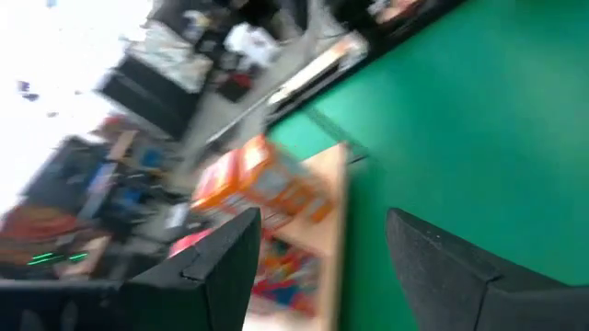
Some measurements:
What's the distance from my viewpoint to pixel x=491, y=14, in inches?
I'd say 16.5in.

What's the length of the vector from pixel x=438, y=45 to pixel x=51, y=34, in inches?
Around 218.8in, point to point.

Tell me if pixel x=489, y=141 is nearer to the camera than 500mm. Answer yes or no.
yes

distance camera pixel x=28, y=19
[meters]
Its depth is about 4.044m.

